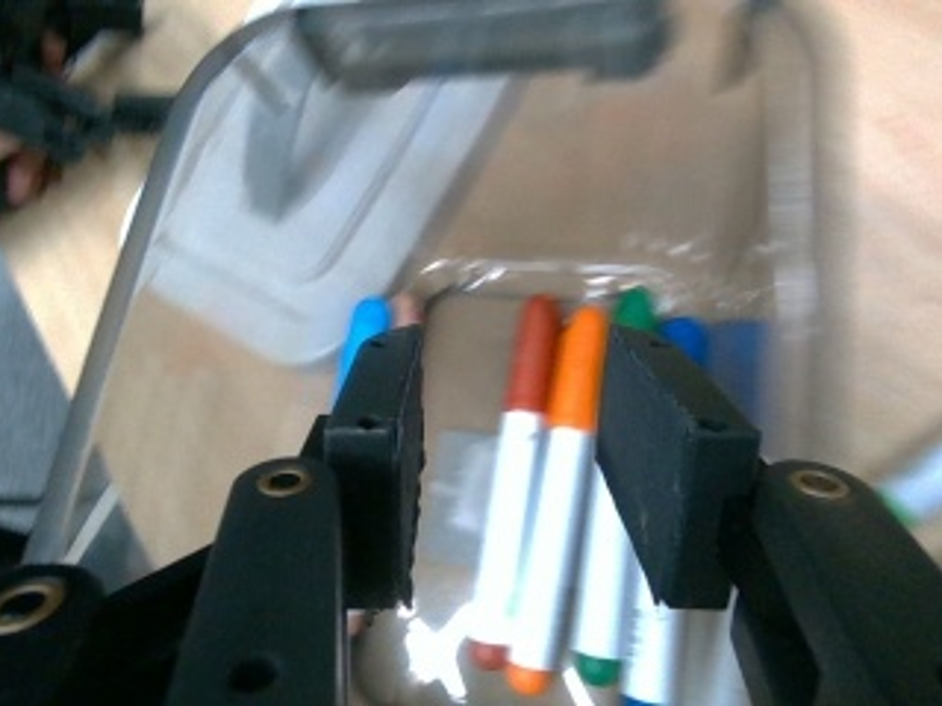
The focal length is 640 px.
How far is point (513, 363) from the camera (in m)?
0.242
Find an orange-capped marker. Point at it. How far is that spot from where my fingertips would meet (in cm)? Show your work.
Where the fingertips would meet: pixel (499, 401), depth: about 11.2 cm
Orange-capped marker: pixel (549, 580), depth: about 21.3 cm
Forward = object depth - fingertip depth = 21.3 - 11.2 = 10.1 cm
Right of the fingertips: about 2.5 cm
Down from the fingertips: about 6.7 cm
Total distance = sqrt(forward^2 + right^2 + down^2) = sqrt(10.1^2 + 2.5^2 + 6.7^2) = 12.4 cm
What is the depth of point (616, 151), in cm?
21.1
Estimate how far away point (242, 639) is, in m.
0.052
